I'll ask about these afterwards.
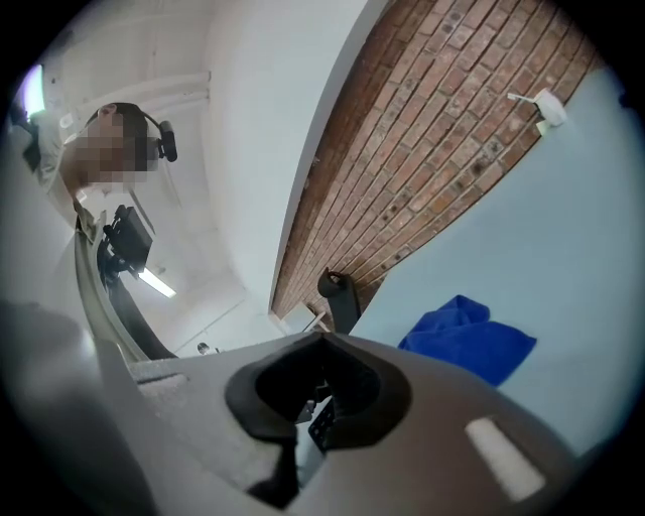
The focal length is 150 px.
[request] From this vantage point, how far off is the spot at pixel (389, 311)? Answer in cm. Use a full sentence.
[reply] From the lens, the spot at pixel (389, 311) is about 43.8 centimeters away.
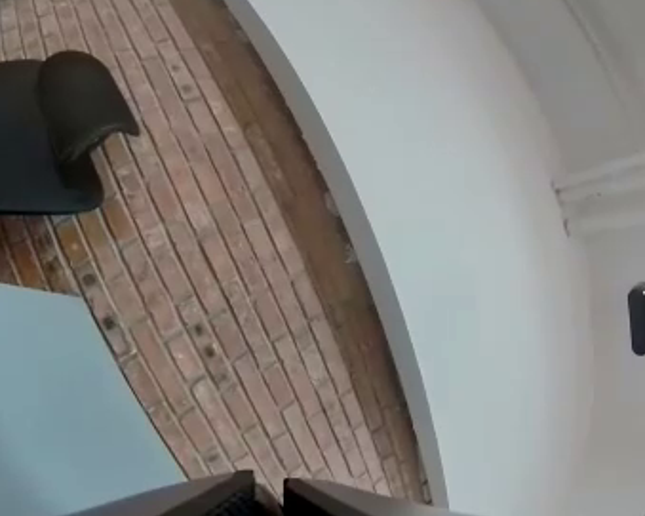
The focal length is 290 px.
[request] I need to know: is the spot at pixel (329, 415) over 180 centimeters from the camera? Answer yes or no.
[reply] no
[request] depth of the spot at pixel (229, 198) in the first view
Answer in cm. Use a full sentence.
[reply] The spot at pixel (229, 198) in the first view sits 143.3 centimeters from the camera.
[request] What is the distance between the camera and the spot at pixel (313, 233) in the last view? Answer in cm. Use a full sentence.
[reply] The camera's distance to the spot at pixel (313, 233) in the last view comes out to 81.7 centimeters.
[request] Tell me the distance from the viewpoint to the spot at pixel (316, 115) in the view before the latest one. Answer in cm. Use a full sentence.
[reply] The image puts the spot at pixel (316, 115) in the view before the latest one at a depth of 47.5 centimeters.
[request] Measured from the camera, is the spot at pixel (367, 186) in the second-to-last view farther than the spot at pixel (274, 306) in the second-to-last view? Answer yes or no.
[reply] no
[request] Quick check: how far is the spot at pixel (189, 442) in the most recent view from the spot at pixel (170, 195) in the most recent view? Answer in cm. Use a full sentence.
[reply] The real-world distance between the spot at pixel (189, 442) in the most recent view and the spot at pixel (170, 195) in the most recent view is approximately 61.6 centimeters.
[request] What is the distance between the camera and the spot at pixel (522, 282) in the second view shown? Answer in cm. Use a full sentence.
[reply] Along the camera's viewing axis, the spot at pixel (522, 282) in the second view shown is 107.6 centimeters out.
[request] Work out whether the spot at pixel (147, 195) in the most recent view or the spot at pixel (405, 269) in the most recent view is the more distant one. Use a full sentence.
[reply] In terms of distance to the camera, between the spot at pixel (147, 195) in the most recent view and the spot at pixel (405, 269) in the most recent view the larger belongs to the spot at pixel (405, 269) in the most recent view.
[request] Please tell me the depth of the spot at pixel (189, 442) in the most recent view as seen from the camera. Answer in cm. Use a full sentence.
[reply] Looking through the camera, the spot at pixel (189, 442) in the most recent view is about 54.3 centimeters away.
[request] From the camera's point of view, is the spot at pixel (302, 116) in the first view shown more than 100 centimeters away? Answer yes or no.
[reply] no
